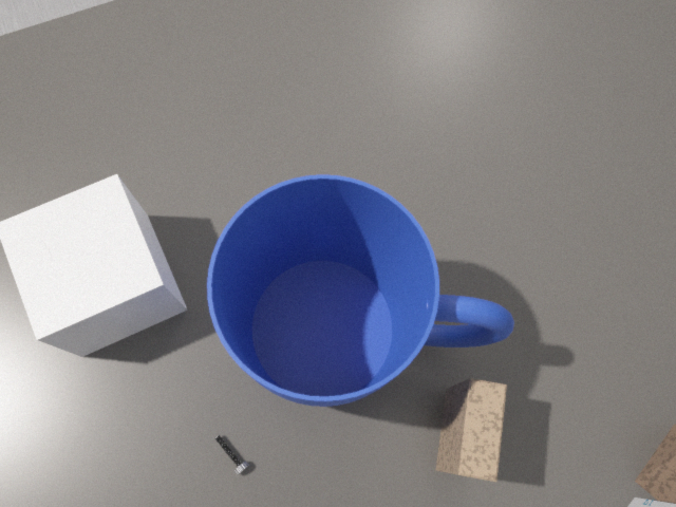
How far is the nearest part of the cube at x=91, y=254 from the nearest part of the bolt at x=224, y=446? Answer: 6.2 cm
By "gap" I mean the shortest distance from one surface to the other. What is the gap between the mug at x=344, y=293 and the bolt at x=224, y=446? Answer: 3.4 cm
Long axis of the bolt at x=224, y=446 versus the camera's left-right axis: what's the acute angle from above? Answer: 49°
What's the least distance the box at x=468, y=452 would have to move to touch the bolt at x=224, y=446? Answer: 8.6 cm
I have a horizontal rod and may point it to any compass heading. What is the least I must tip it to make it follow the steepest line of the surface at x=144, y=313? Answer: 90°
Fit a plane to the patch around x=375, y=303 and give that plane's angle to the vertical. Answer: 90°
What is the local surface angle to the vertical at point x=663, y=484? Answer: 35°
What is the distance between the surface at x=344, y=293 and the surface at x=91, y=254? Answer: 11.7 cm
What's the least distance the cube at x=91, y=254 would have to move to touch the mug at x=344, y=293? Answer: 2.8 cm
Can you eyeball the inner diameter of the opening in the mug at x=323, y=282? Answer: 7.7 cm
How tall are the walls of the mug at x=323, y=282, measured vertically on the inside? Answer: 9.4 cm
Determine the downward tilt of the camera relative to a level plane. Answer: 74°
